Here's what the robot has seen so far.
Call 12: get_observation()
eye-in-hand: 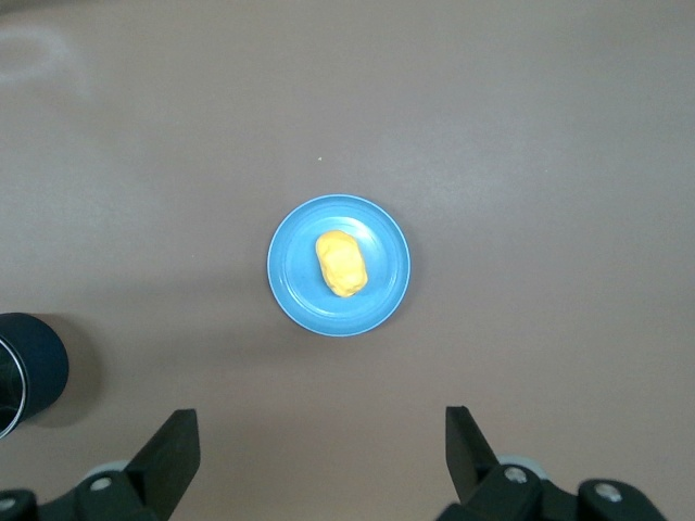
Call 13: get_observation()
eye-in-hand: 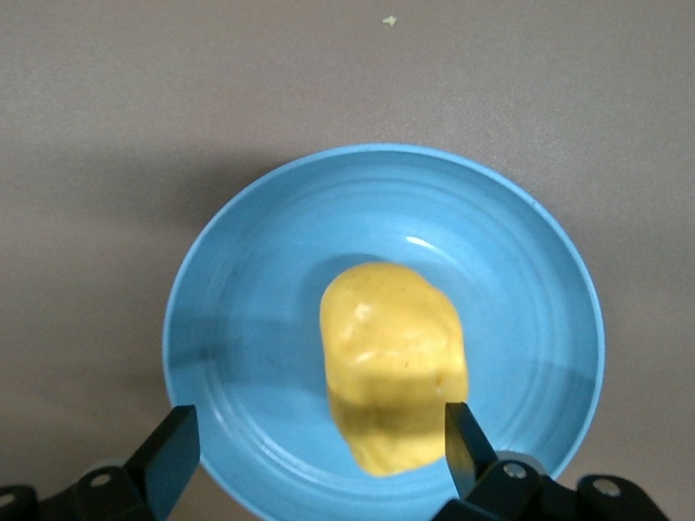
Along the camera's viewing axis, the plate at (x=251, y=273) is 196 millimeters out.
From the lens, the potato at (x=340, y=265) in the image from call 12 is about 548 millimeters away.
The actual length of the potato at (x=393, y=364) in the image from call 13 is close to 84 millimeters.
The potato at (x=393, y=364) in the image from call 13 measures 56 millimeters across.
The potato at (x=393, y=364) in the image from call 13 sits 157 millimeters from the camera.
